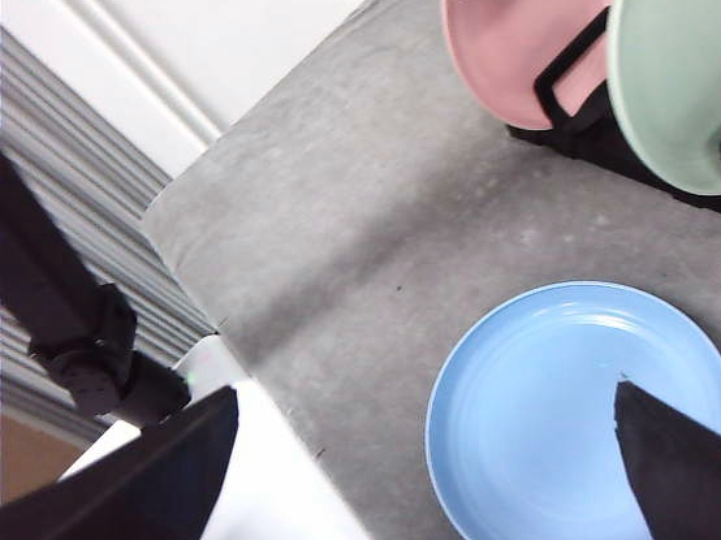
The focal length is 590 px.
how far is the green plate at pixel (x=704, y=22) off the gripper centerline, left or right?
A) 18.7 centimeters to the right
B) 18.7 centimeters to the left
A) 18.7 centimeters to the right
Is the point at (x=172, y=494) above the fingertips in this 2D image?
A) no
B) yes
A) no
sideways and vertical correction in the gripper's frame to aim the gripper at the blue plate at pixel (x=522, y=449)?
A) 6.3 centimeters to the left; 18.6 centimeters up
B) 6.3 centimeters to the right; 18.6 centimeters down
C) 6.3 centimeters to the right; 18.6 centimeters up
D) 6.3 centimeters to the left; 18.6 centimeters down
B) 6.3 centimeters to the right; 18.6 centimeters down
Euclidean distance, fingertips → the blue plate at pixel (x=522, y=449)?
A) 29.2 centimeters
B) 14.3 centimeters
A) 29.2 centimeters
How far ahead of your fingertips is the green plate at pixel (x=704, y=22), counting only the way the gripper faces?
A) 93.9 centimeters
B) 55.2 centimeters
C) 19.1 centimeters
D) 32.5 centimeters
D) 32.5 centimeters
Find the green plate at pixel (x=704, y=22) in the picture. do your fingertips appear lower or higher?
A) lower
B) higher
A) lower
